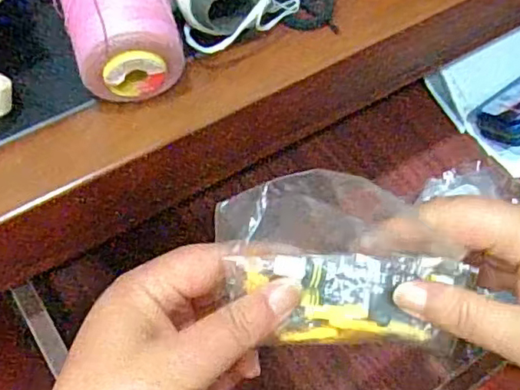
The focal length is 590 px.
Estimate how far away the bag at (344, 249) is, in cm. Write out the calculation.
Edge pixels: (215, 241), (463, 253)
Actual size ≈ 11.4 cm
Apparent size = √((463 − 215)² + (253 − 241)²) = 248 px
Distance from the camera = focal length × actual size / apparent size = 590 × 11.4 / 248 = 27.1 cm
